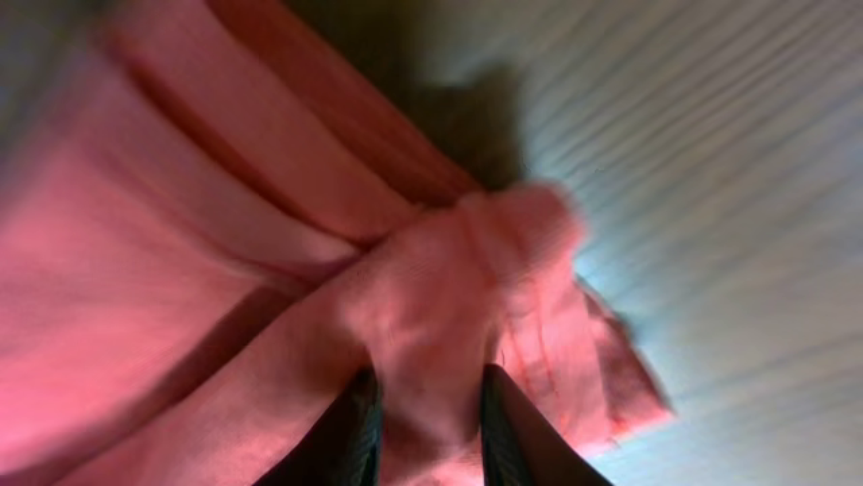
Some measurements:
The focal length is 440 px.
Q: The gripper needs to line up with the fabric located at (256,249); what side-to-side move does that take? Answer in a sentence.
A: The left-right offset of the fabric with respect to the end effector is 3.3 centimetres left.
Q: camera view, up or down, to get the fingers pointed at the fabric
Answer in a sentence.
A: In image space, the end effector points at the fabric after moving up.
